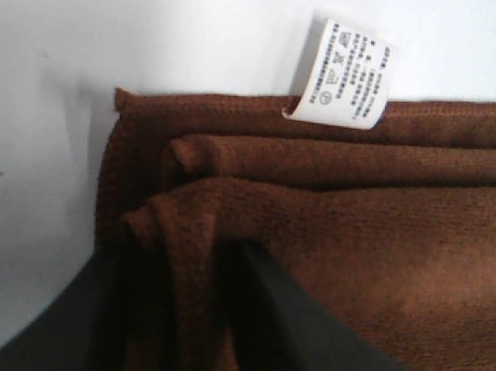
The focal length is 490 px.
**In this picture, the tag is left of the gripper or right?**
Right.

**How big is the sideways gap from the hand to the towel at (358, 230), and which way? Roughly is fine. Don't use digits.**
Right: forty-six millimetres.

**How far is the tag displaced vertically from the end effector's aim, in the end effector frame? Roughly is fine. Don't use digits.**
Up: forty-four millimetres.

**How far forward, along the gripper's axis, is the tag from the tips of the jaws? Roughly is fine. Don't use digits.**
Thirty-one millimetres.

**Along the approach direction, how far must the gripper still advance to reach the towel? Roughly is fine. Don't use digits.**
Eight millimetres.

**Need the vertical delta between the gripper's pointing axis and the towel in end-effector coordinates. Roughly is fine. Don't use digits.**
Up: eight millimetres.

